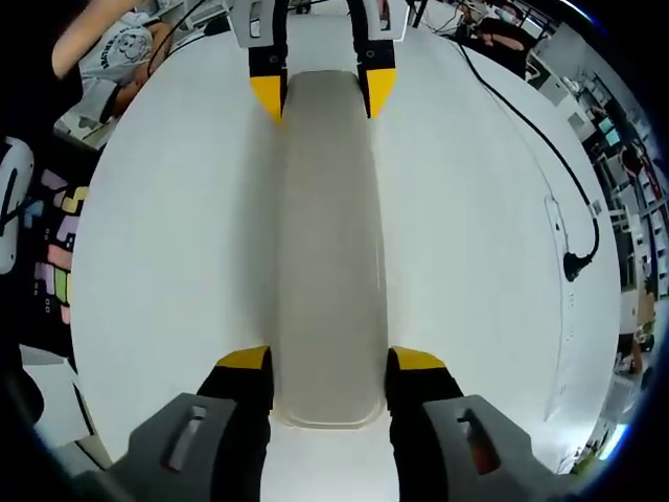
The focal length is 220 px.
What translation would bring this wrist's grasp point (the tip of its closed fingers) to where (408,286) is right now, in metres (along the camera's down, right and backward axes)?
(-0.033, 0.038, -0.007)

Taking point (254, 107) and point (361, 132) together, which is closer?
point (361, 132)

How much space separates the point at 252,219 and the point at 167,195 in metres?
0.084

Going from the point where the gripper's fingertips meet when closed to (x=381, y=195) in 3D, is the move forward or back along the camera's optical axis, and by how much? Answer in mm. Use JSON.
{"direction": "forward", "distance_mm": 20}

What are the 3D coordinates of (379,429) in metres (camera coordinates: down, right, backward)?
(0.120, 0.033, -0.110)

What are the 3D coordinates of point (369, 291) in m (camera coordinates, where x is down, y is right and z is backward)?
(0.018, 0.017, -0.094)

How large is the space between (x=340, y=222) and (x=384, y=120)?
0.423ft

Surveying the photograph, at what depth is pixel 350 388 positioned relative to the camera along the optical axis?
3.25 inches

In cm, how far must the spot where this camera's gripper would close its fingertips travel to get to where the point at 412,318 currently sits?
4.2

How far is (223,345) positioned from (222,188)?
0.354 feet

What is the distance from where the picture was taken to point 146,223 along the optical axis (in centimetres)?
13.2

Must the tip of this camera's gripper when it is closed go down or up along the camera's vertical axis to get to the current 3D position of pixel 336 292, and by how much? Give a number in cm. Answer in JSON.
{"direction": "up", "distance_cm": 3.7}

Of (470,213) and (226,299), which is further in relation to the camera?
(470,213)

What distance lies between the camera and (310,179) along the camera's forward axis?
10.7 cm

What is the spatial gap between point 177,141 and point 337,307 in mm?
204

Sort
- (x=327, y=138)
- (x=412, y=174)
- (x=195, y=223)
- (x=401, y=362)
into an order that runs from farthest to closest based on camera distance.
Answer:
(x=412, y=174) > (x=195, y=223) > (x=327, y=138) > (x=401, y=362)

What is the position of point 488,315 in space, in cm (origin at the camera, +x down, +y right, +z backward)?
(5.0, 12.1, -13.2)

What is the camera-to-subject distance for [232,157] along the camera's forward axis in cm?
14.9

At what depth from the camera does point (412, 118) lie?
17.2 cm

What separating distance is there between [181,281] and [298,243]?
0.309 ft

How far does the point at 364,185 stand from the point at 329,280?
0.050 m

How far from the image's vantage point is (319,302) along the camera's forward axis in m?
0.093

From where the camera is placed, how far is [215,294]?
125 mm

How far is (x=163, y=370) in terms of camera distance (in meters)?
0.107

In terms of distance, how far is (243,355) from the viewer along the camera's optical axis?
86mm

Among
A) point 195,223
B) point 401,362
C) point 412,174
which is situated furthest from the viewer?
point 412,174
